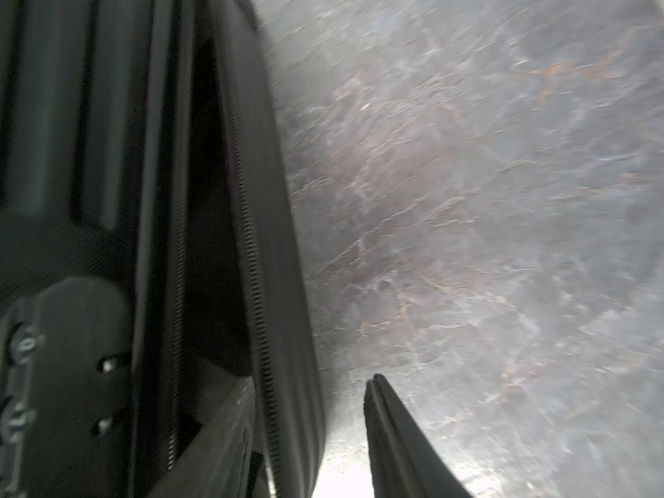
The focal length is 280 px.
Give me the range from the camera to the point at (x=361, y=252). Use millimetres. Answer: 215 millimetres
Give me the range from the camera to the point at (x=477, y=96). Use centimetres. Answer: 21.8 centimetres
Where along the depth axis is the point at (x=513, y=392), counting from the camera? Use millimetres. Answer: 181 millimetres
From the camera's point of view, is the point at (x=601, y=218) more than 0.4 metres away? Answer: No
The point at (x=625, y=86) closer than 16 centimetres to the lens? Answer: No
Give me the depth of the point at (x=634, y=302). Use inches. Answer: 7.0 inches
